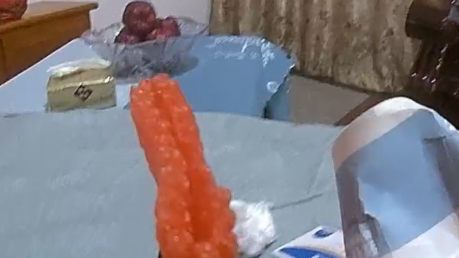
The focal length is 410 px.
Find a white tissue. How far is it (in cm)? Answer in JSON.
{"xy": [255, 228], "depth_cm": 33.4}
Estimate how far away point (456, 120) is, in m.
1.110
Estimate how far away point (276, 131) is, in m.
0.550
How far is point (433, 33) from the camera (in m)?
1.096
